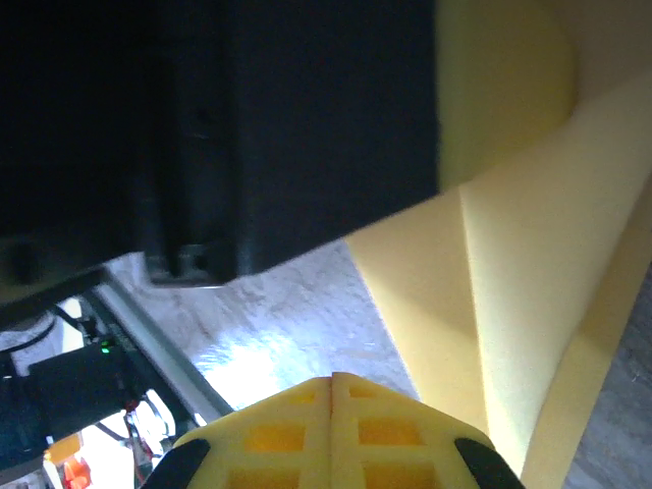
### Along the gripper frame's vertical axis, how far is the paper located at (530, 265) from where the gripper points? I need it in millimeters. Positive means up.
28

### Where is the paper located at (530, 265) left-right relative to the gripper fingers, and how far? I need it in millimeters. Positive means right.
47

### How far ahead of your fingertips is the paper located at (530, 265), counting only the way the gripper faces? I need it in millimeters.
13

